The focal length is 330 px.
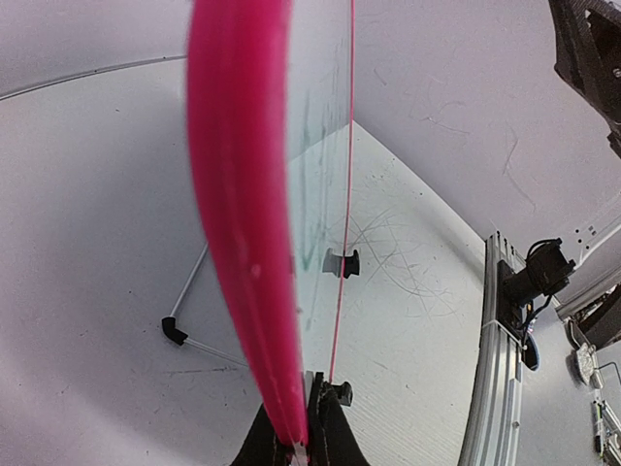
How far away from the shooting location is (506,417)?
0.344 m

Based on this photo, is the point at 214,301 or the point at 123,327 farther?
the point at 214,301

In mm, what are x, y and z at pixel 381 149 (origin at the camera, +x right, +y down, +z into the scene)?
(171, -167, 683)

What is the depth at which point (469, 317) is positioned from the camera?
1.522 ft

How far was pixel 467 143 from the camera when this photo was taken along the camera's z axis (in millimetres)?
639

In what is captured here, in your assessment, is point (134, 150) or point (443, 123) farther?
point (443, 123)

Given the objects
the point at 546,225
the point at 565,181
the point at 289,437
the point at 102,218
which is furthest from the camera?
the point at 546,225

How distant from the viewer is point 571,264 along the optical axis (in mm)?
423

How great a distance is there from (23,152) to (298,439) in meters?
0.382

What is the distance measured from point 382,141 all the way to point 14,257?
71.6 cm

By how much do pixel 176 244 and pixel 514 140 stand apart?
2.188 ft

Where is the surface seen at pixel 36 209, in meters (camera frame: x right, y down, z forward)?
(-0.249, -0.016, 0.240)

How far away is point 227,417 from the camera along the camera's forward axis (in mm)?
224

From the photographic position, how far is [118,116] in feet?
1.204

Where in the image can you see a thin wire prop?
(184, 335)

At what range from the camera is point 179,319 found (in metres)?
0.258

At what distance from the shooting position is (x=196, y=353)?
0.247 metres

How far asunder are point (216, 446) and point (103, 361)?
0.348 feet
